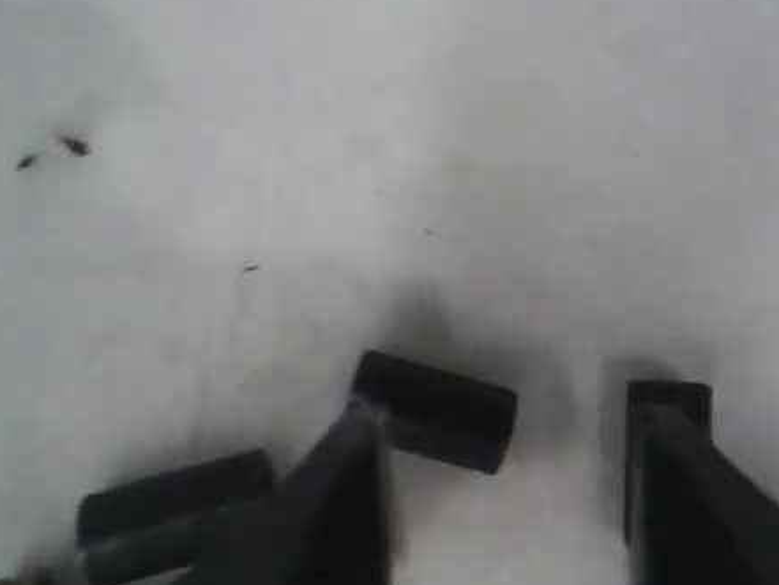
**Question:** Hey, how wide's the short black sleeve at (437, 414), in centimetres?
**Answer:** 1.8 centimetres

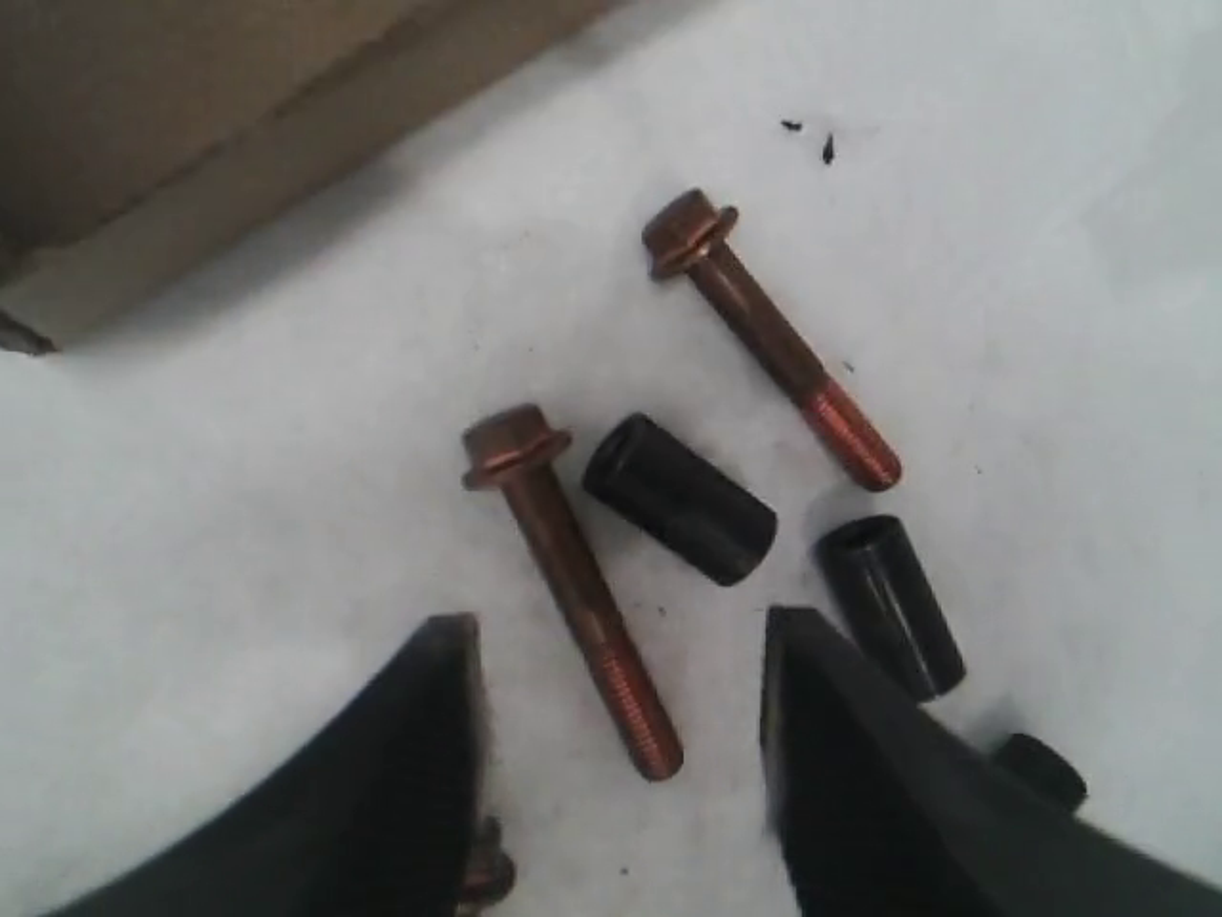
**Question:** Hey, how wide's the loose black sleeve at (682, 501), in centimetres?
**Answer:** 1.7 centimetres

